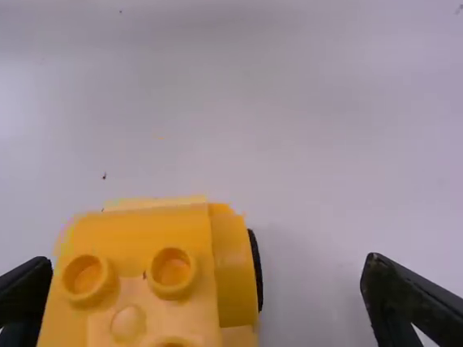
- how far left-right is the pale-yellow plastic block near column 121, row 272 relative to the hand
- That's 0.018 meters left.
